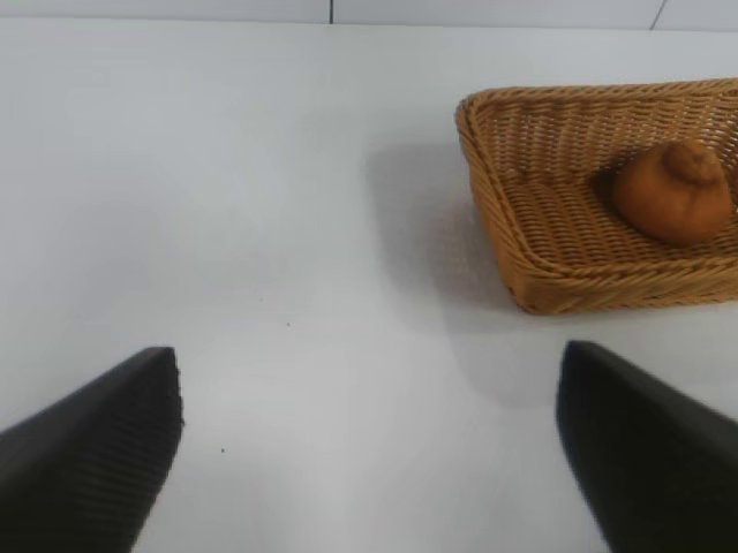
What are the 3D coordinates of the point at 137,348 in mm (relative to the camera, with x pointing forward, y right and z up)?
(409, -163, -60)

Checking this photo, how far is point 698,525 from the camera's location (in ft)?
0.254

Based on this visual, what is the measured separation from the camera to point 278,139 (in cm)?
55.3

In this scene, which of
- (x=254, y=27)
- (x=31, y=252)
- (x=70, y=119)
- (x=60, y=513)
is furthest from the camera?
(x=254, y=27)

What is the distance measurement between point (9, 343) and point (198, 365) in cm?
12.7

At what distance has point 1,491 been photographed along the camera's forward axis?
6.9 cm

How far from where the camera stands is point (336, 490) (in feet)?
1.186

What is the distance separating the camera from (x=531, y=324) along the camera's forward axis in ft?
1.467

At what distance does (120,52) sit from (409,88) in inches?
11.74

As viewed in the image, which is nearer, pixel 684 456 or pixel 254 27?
pixel 684 456

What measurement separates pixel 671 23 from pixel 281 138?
51.3cm

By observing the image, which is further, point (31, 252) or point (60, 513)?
point (31, 252)

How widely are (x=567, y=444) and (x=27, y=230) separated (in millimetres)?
465

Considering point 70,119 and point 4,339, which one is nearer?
point 4,339

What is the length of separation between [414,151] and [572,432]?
18.16 inches

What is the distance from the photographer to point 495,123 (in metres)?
0.485

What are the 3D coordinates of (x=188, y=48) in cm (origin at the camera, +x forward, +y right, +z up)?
(62.7, -19.7, 22.2)

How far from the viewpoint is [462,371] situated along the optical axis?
418 mm

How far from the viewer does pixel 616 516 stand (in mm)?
101

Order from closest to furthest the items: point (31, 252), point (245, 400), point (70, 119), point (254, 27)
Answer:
point (245, 400)
point (31, 252)
point (70, 119)
point (254, 27)

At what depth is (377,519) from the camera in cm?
35.3

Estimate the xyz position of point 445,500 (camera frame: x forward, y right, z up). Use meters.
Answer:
(0.363, 0.042, -0.146)

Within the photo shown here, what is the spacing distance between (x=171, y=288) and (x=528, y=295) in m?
0.257
